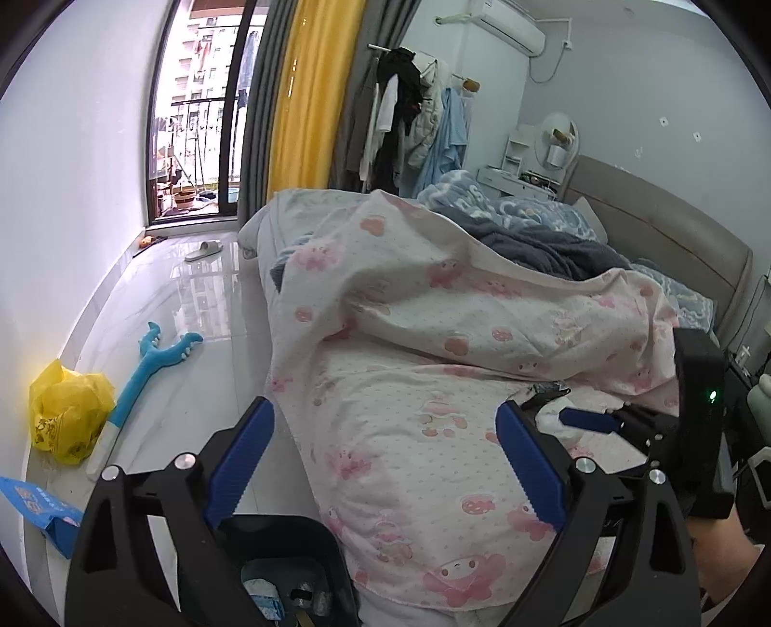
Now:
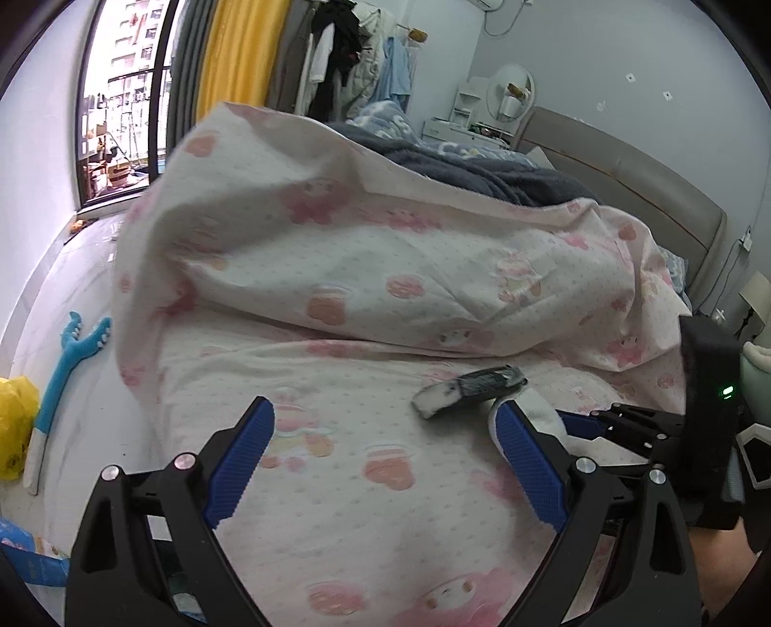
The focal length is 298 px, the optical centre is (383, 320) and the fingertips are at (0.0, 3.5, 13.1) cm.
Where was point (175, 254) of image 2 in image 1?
[352, 300]
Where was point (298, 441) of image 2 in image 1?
[448, 420]
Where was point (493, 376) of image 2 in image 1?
[552, 384]
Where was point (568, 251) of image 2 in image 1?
[600, 310]
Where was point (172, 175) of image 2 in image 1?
[354, 245]
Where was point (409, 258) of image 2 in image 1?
[504, 316]
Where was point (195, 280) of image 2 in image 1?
[363, 319]
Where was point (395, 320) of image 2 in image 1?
[495, 354]
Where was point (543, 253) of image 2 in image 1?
[583, 312]
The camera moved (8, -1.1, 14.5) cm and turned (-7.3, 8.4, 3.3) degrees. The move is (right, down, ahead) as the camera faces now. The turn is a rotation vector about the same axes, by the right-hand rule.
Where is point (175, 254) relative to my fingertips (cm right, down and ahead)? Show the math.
In image 1: (352, 300)
Lens distortion: too large to triangulate
Depth by eye ~ 19.5 cm
Right of the camera ~ -17.0 cm
Down from the camera ~ -5.4 cm
From the fingertips = (right, down, depth) - fingertips = (-17.0, -5.4, 19.5) - (0.0, 3.5, 13.1) = (-17.0, -8.9, 6.4) cm
If I closed now, would that point be between the fingertips? no
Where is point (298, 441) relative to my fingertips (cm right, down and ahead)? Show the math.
In image 1: (448, 420)
Lens distortion: too large to triangulate
Depth by eye ~ 16.7 cm
Right of the camera ~ -5.2 cm
Down from the camera ~ 7.4 cm
From the fingertips = (right, down, depth) - fingertips = (-5.2, 7.4, 16.7) - (0.0, 3.5, 13.1) = (-5.2, 3.9, 3.6) cm
If I closed now, would that point be between the fingertips? no
